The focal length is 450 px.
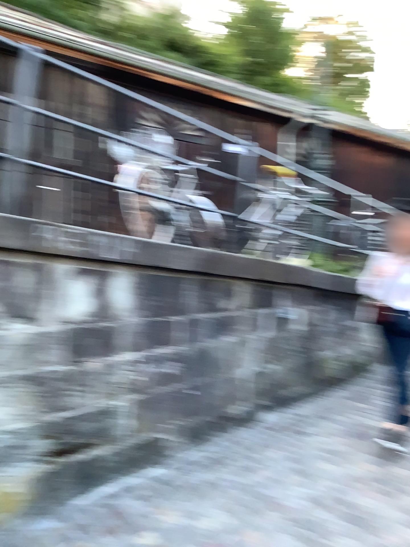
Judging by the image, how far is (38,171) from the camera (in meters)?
2.67

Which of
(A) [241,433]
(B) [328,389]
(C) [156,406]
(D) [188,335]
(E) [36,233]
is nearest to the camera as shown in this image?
(E) [36,233]

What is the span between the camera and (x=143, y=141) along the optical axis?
11.7ft

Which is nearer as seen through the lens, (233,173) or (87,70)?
(87,70)

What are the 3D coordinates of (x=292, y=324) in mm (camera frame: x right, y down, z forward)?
(831, 538, 4266)

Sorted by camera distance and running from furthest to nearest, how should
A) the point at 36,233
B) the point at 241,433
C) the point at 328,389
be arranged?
the point at 328,389 > the point at 241,433 > the point at 36,233

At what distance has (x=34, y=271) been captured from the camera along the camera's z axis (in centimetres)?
246

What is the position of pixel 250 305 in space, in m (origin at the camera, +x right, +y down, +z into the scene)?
(0.38, 0.32, 3.82)

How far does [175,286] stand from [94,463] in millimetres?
1239

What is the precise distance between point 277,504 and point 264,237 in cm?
258

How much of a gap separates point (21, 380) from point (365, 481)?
2.16 m

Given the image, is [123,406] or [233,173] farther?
[233,173]

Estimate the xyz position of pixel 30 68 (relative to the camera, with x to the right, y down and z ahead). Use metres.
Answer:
(-0.97, -1.11, 2.52)

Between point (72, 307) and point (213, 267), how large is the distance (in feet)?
3.87

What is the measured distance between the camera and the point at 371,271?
11.8 ft

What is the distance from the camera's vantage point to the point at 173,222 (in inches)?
162

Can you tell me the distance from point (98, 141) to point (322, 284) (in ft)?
8.39

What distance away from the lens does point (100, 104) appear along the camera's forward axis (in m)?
3.19

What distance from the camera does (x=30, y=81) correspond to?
2.53m

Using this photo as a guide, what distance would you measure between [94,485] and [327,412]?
2120mm

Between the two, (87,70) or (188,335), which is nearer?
(87,70)

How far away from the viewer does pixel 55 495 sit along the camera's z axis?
8.41 feet

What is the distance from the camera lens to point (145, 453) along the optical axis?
119 inches
